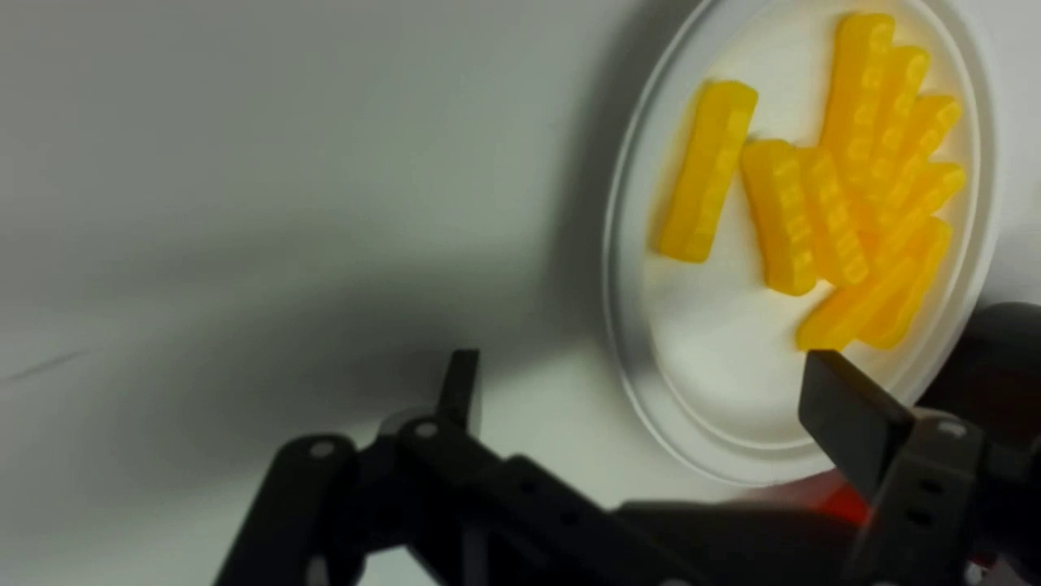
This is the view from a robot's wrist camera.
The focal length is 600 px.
Let me check the distance from the plate near (x=707, y=351) to the fries near (x=785, y=220). Answer in cm. -> 5.1 cm
how big is the fries lengthwise
Answer in cm. -> 5.1 cm
Need depth of the fries from the camera. Answer in cm. -> 18.7 cm
